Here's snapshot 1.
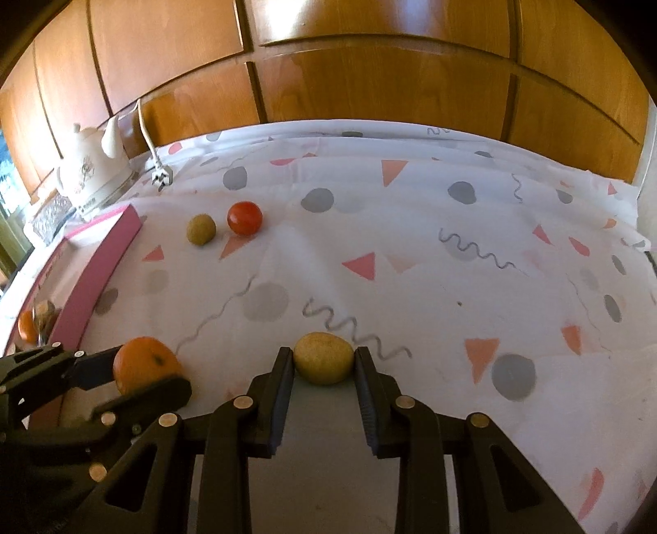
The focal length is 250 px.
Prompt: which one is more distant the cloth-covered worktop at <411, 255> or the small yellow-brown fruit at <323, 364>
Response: The cloth-covered worktop.

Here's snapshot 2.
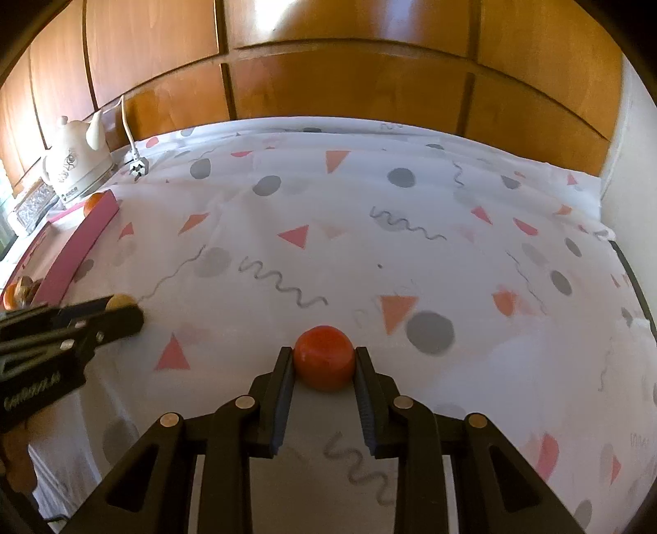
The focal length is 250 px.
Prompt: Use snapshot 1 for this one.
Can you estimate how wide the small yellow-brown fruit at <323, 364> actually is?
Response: About 1.1 in.

